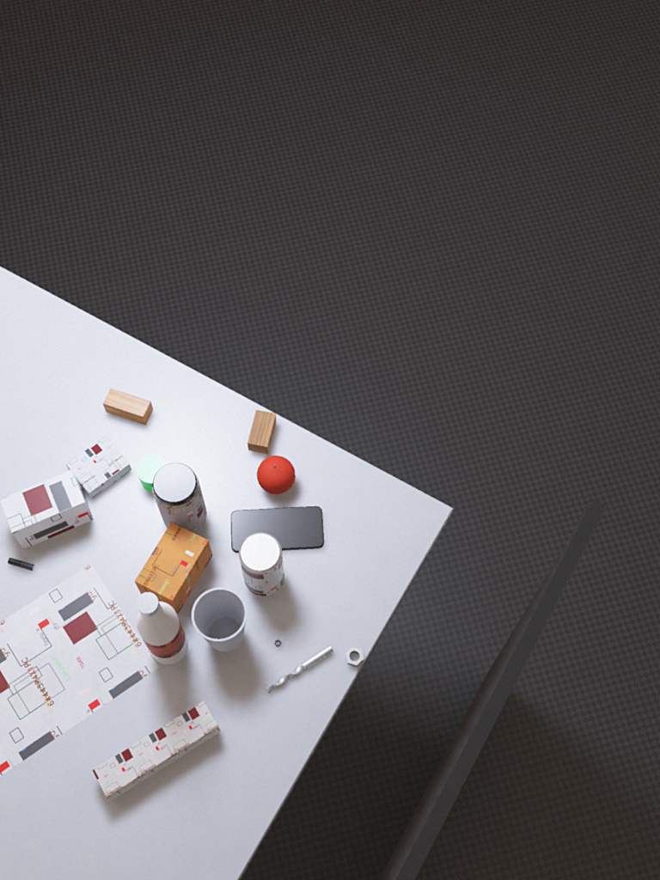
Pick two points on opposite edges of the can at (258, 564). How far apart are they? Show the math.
Real size ≈ 6.2 cm
Edge pixels: (240, 566), (282, 562)
Size in the image = √((282 - 240)² + (566 - 562)²) = 42 px
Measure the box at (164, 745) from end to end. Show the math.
Real size ≈ 18.8 cm
Edge pixels: (100, 786), (212, 715)
Size in the image = √((212 - 100)² + (786 - 715)²) = 133 px
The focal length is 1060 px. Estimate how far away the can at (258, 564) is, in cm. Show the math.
Distance from the camera = focal length × real size / size in the image = 1060 × 6.2 / 42 = 156.5 cm
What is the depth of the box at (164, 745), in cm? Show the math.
Distance from the camera = focal length × real size / size in the image = 1060 × 18.8 / 133 = 149.8 cm
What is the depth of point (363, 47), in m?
3.32
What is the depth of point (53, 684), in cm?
163.8
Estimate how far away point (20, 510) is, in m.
1.68
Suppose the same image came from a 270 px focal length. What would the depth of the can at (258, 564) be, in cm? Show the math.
Distance from the camera = focal length × real size / size in the image = 270 × 6.2 / 42 = 39.9 cm
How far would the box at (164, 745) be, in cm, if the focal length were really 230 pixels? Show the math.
Distance from the camera = focal length × real size / size in the image = 230 × 18.8 / 133 = 32.5 cm
